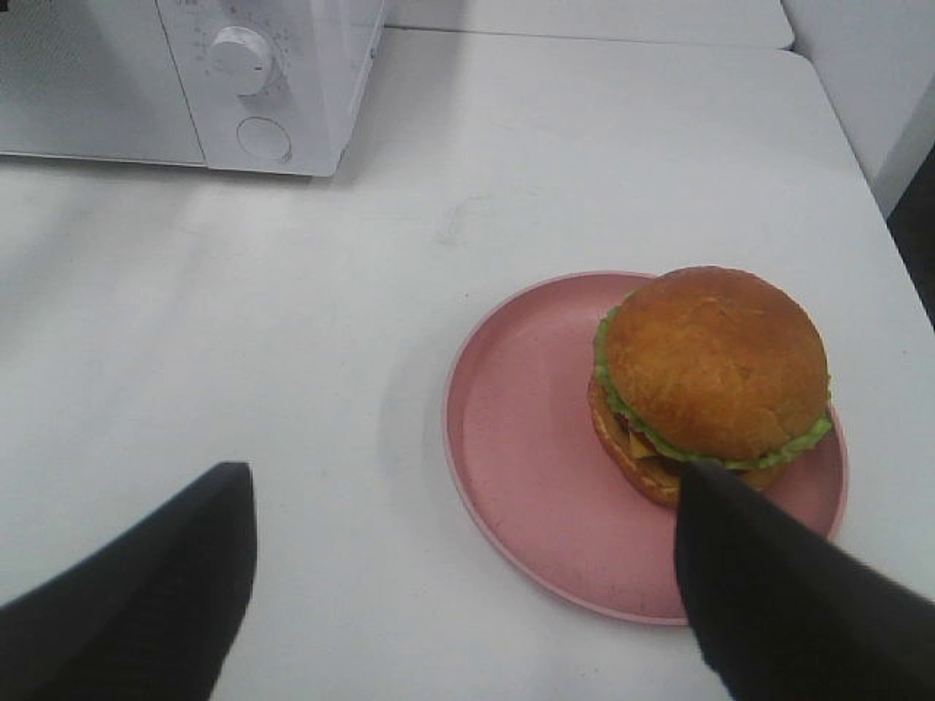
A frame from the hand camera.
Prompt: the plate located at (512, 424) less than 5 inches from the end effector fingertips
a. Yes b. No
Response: b.

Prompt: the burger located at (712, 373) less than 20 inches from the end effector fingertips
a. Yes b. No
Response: a.

